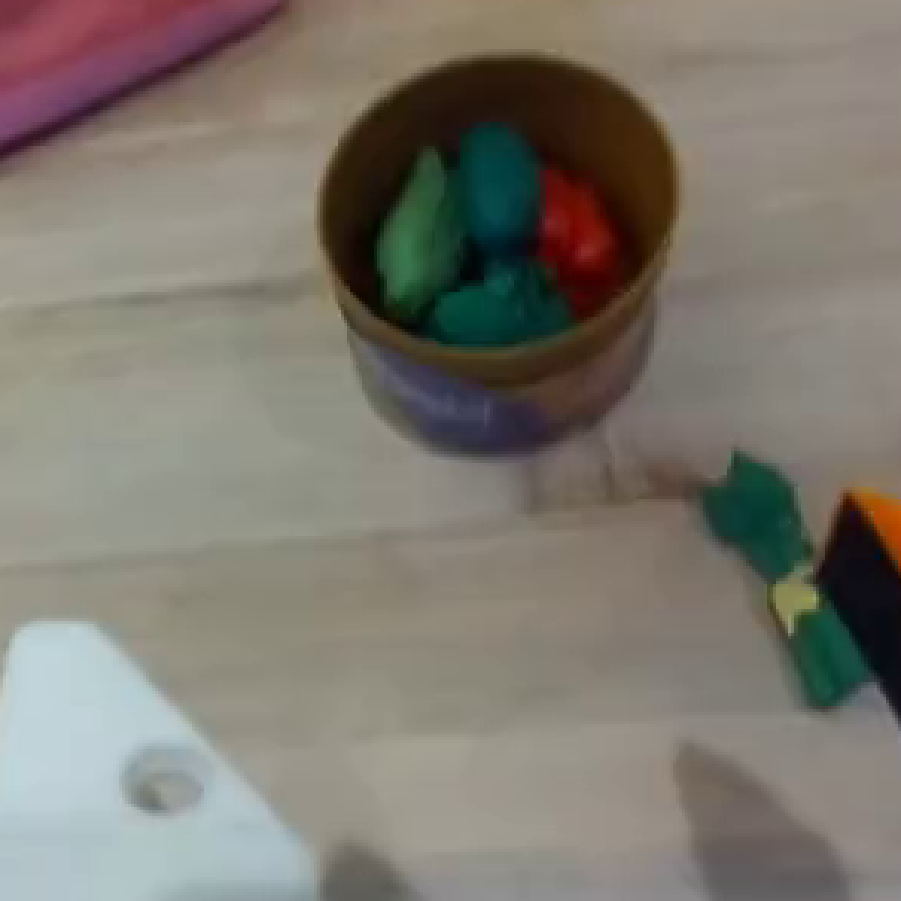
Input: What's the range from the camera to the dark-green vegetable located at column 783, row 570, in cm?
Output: About 46 cm
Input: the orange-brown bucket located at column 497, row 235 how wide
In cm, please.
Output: About 14 cm
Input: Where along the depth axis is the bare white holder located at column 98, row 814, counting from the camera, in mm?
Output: About 136 mm
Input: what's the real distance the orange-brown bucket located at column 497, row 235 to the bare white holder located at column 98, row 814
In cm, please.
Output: About 39 cm
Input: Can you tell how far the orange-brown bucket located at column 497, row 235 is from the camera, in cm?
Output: About 48 cm
